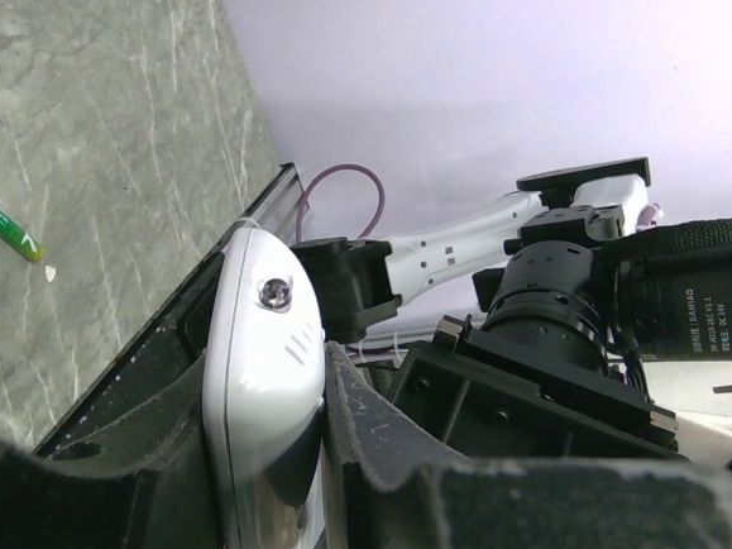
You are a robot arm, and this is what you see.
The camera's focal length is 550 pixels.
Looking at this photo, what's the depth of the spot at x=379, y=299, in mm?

465 millimetres

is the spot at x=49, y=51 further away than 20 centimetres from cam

yes

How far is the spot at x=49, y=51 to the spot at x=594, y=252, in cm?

35.5 centimetres

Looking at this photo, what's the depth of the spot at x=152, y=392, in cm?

37.9 centimetres

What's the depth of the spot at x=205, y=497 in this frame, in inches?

3.6 inches

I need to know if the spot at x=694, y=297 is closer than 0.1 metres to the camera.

no

